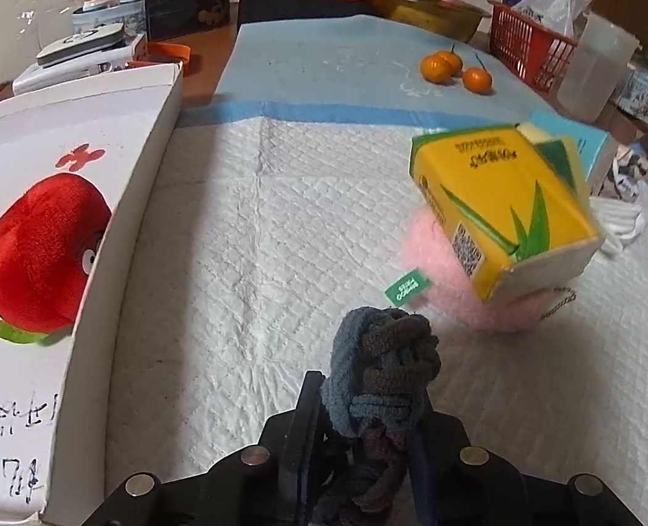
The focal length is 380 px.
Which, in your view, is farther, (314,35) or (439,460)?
(314,35)

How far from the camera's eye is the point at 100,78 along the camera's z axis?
0.813ft

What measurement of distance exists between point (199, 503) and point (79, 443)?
0.062 meters

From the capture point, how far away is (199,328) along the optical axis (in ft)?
0.498

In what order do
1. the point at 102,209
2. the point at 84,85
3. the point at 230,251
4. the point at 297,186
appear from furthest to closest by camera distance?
the point at 84,85, the point at 297,186, the point at 230,251, the point at 102,209

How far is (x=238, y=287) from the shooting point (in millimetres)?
168

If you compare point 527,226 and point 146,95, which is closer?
point 527,226

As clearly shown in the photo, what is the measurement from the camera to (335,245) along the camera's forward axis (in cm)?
19.2

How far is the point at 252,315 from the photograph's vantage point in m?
0.160

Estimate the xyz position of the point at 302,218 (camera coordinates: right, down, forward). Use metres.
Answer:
(-0.011, -0.024, 0.202)

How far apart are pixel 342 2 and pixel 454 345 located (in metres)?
0.474

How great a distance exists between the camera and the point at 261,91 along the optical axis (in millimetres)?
311

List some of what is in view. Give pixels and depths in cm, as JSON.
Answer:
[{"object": "pink fluffy toy", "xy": [428, 249], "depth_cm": 15.2}, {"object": "white tray box", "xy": [142, 187], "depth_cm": 18.0}, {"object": "yellow plush carton", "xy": [501, 212], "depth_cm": 12.0}, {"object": "red basket", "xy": [530, 44], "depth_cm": 40.9}, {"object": "red plush apple", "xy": [39, 261], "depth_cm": 10.8}]

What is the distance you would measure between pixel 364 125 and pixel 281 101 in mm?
74

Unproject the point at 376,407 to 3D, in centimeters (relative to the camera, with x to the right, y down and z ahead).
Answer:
(1.2, 3.3, 8.3)

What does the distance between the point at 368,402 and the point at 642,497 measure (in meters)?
0.158

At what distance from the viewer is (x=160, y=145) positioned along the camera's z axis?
212 mm

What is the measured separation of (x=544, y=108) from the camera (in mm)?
392
